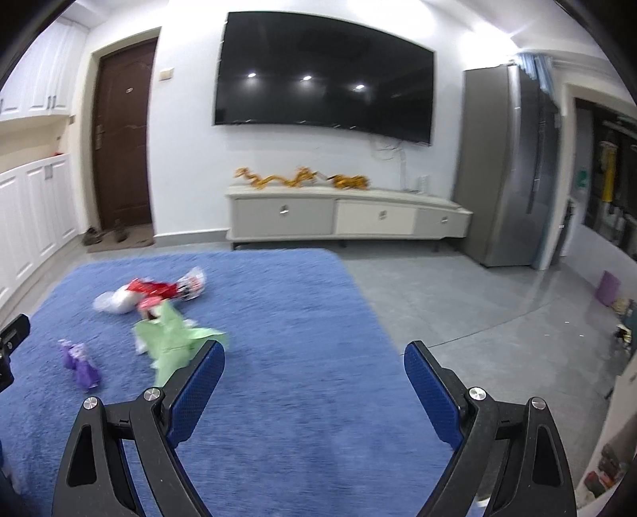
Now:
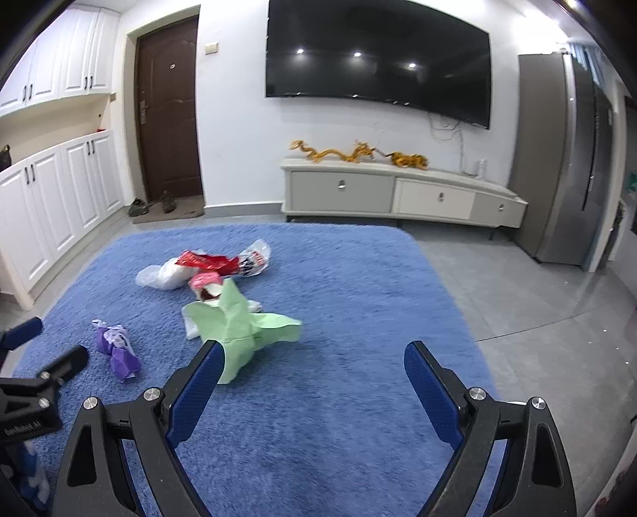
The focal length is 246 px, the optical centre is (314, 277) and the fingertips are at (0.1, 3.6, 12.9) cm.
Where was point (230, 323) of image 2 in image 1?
[168, 336]
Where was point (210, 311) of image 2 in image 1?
[154, 328]
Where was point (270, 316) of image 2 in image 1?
[202, 330]
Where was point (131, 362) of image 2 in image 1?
[93, 374]
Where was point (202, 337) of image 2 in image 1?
[150, 351]
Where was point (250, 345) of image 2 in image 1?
[185, 354]
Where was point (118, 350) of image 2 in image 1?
[81, 363]
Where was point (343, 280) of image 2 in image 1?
[268, 299]
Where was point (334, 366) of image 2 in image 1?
[257, 370]
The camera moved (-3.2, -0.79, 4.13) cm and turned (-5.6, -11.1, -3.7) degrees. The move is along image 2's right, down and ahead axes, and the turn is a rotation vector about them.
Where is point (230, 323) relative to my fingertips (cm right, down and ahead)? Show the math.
Match in image 1: (168, 336)
Lens distortion: too large to triangulate
Depth ~ 16.6 cm
Right of the camera ~ -6.0 cm
Down from the camera ~ 3.3 cm
From the fingertips = (right, down, depth) - fingertips = (-6.0, 3.3, 16.6) - (0.1, 3.6, 12.9) = (-6.1, -0.3, 3.7) cm
Between the fingers? no
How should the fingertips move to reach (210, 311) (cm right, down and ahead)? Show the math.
Match in image 1: (154, 328)
Lens distortion: too large to triangulate
Depth ~ 18.0 cm
Right of the camera ~ -8.2 cm
Down from the camera ~ 2.7 cm
From the fingertips = (right, down, depth) - fingertips = (-8.2, 2.7, 18.0) - (0.1, 3.6, 12.9) = (-8.3, -0.9, 5.1) cm
Between the fingers? no
